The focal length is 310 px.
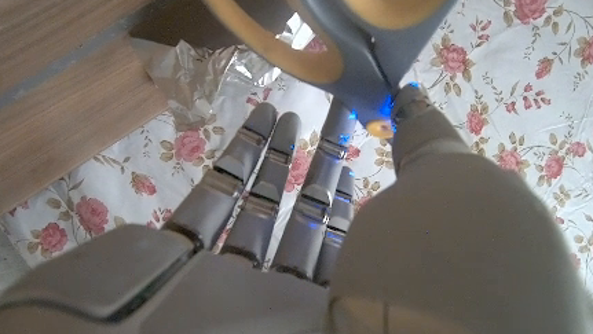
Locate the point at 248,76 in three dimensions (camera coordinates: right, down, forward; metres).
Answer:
(-0.048, -0.084, 0.327)

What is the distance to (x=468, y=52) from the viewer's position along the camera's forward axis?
0.635 m

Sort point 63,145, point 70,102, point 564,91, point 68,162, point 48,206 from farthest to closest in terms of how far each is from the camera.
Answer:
point 564,91 → point 48,206 → point 68,162 → point 63,145 → point 70,102

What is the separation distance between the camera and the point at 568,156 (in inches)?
25.51

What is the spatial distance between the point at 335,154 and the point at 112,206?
0.563m

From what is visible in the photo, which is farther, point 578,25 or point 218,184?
point 578,25

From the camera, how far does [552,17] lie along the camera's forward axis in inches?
25.46

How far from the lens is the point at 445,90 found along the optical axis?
2.070ft

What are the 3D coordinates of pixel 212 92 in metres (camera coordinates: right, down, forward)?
(-0.077, -0.063, 0.301)

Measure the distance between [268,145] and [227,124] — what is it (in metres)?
0.474

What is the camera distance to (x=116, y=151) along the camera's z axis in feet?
1.902

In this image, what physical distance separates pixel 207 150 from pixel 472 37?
22.77 inches

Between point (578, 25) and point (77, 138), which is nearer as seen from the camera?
point (77, 138)

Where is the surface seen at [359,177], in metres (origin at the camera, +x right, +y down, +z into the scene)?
(0.134, 0.023, 0.633)

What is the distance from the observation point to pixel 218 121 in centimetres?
61.1

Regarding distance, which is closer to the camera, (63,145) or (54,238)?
(63,145)

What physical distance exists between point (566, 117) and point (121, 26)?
32.59 inches

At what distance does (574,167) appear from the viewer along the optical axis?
0.649m

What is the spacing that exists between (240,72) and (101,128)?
0.290 metres

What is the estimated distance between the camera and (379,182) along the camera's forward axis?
0.635m

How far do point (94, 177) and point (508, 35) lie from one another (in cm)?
85.1

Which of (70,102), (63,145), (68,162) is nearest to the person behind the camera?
(70,102)

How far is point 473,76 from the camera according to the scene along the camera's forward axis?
63.5cm
